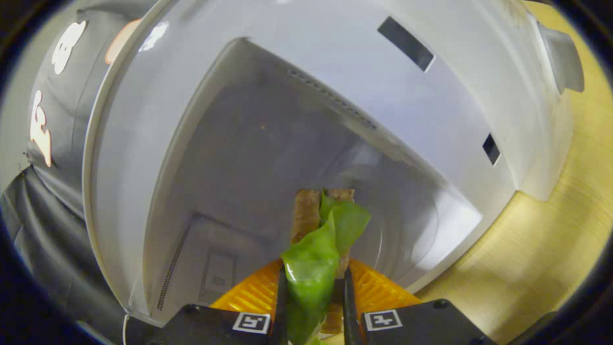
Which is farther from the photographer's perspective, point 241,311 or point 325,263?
point 325,263

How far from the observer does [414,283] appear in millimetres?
137

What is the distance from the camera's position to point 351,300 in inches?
3.05

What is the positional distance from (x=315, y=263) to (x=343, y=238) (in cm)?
2.7

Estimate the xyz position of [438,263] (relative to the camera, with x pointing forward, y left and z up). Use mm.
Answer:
(128, -105, -84)

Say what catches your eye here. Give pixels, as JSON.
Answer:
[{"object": "microwave", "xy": [350, 25]}]

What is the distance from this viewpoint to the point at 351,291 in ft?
0.281

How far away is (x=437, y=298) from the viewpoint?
133mm

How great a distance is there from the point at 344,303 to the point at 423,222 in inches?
4.73

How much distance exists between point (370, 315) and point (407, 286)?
0.110 meters

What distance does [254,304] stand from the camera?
7.5cm

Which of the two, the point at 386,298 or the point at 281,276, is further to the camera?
the point at 281,276

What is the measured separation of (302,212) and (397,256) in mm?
108

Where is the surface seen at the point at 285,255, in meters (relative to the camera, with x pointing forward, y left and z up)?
(0.103, 0.011, -0.050)

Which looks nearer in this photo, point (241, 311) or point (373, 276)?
point (241, 311)

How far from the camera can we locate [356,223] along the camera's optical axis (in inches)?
4.80

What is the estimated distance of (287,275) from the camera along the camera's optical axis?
97 mm

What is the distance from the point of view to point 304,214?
131 mm
